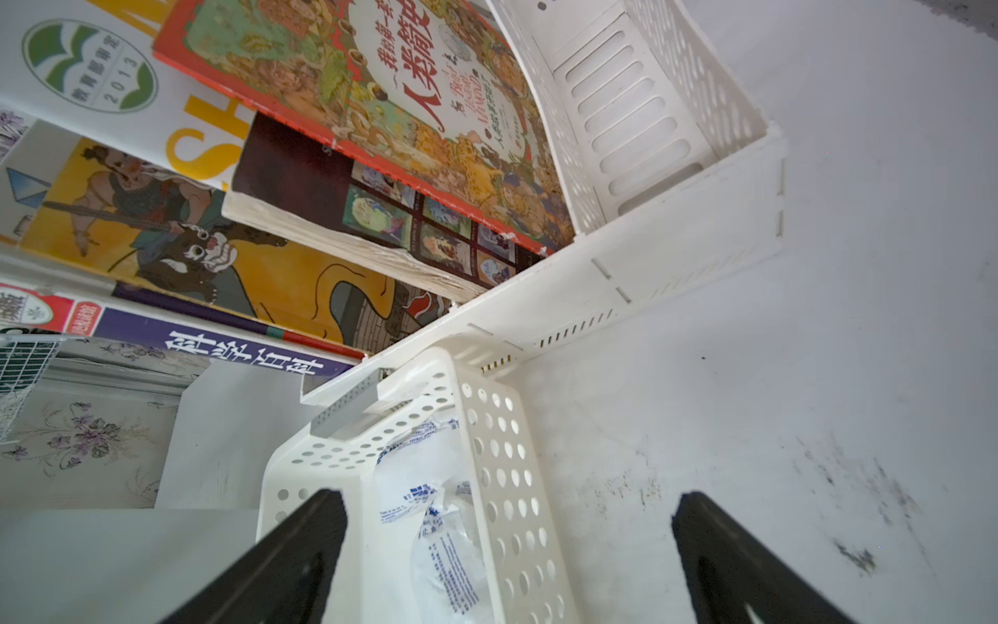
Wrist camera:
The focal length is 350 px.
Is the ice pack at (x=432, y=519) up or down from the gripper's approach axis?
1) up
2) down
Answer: 2
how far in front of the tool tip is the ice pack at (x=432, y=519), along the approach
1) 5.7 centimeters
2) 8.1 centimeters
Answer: 2
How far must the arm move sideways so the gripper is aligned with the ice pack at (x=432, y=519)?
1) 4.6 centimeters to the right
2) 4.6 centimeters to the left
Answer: 2
